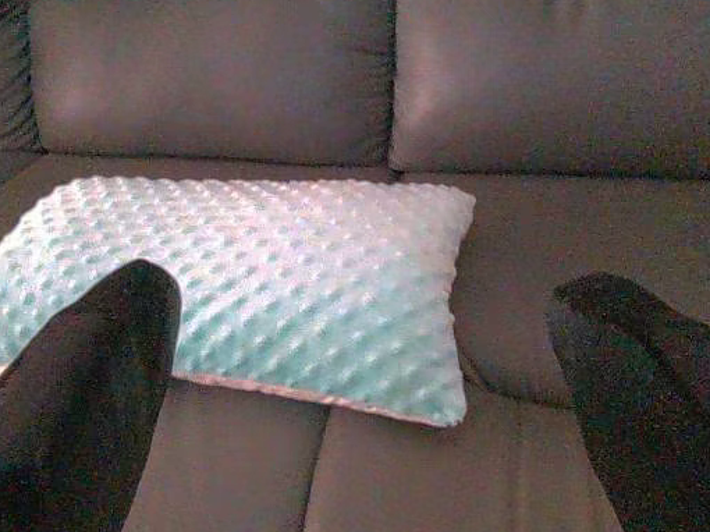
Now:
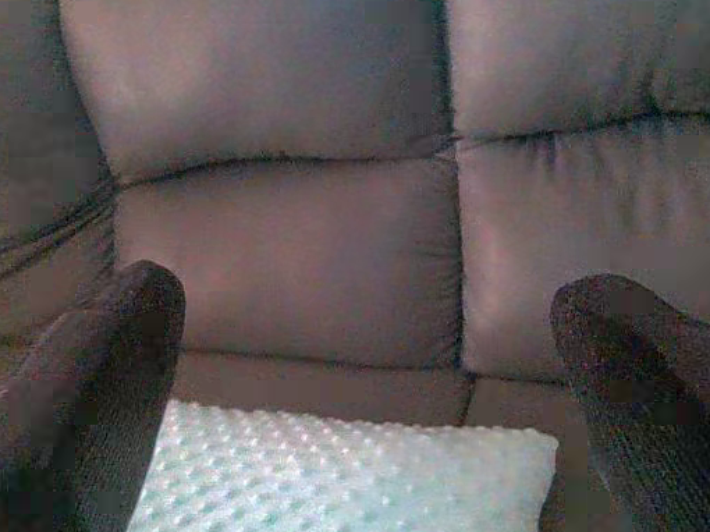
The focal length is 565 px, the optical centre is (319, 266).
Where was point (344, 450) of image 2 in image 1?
[292, 196]
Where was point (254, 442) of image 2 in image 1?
[204, 196]
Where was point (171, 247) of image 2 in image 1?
[96, 46]
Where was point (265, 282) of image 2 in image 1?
[199, 80]
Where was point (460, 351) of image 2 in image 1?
[388, 149]
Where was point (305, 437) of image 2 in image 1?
[254, 191]
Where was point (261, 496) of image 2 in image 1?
[217, 230]
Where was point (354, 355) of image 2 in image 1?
[288, 156]
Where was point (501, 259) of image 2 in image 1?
[432, 55]
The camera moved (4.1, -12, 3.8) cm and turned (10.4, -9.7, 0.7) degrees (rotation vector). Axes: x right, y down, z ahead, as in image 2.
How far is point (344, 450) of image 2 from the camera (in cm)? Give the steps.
Match in image 1: (292, 196)
Lens distortion: small
Without the rotation = (292, 196) rotated by (-10.4, 9.7, -0.7) degrees = (388, 299)
Disparity in y = 299 - 450 = -151 px
Pixels from centre = 299 - 266 = 33 px
Depth = (focal length · move down - pixels from centre · move ahead) / disparity = (565 · (-12) - 33 · 3.8) / (-151) = (-6780 - 125.4) / (-151) = -6905.4 / (-151) = 45.7 cm
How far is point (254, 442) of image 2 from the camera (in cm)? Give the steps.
Match in image 1: (204, 196)
Lens distortion: small
Without the rotation = (204, 196) rotated by (-10.4, 9.7, -0.7) degrees = (302, 300)
Disparity in y = 300 - 442 = -142 px
Pixels from centre = 300 - 266 = 34 px
Depth = (focal length · move down - pixels from centre · move ahead) / disparity = (565 · (-12) - 34 · 3.8) / (-142) = (-6780 - 129.2) / (-142) = -6909.2 / (-142) = 48.7 cm
